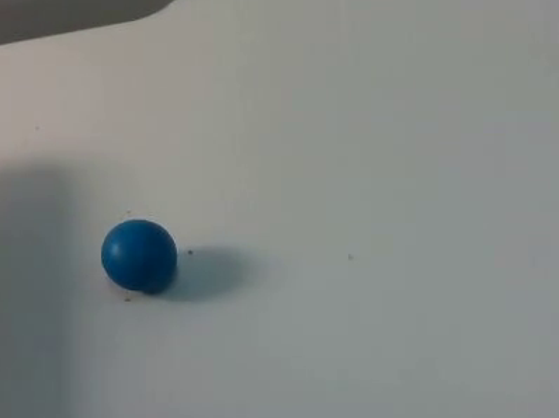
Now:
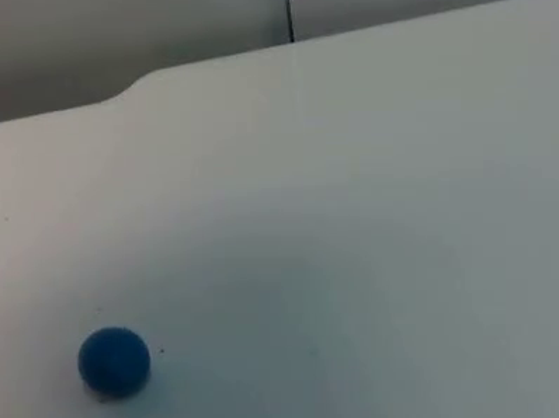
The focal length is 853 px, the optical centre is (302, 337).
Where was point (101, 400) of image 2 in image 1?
[127, 298]
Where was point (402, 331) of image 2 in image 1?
[446, 232]
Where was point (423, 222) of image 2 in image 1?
[471, 127]
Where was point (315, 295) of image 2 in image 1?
[354, 197]
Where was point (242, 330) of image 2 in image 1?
[275, 231]
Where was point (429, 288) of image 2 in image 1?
[476, 190]
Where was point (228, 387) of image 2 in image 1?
[259, 286]
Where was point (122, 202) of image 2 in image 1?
[155, 111]
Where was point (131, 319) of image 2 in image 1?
[160, 221]
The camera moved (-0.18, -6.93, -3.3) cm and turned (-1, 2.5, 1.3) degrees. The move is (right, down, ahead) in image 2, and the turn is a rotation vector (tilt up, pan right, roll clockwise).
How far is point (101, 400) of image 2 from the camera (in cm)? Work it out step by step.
In image 1: (127, 298)
Lens distortion: small
Corrected for the turn = (127, 298) rotated by (1, -2.5, -1.3) degrees = (87, 287)
Parallax in y = 287 - 400 = -113 px
Pixels from centre = 287 - 337 = -50 px
Depth = (focal length * move down - pixels from centre * move ahead) / parallax = (853 * (-6.93) - (-50) * (-3.3)) / (-113) = (-5911.29 - 165) / (-113) = -6076.29 / (-113) = 53.8 cm
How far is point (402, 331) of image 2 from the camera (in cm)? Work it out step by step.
In image 1: (446, 232)
Lens distortion: small
Corrected for the turn = (446, 232) rotated by (1, -2.5, -1.3) degrees = (406, 215)
Parallax in y = 215 - 331 = -116 px
Pixels from centre = 215 - 337 = -122 px
Depth = (focal length * move down - pixels from centre * move ahead) / parallax = (853 * (-6.93) - (-122) * (-3.3)) / (-116) = (-5911.29 - 402.6) / (-116) = -6313.89 / (-116) = 54.4 cm
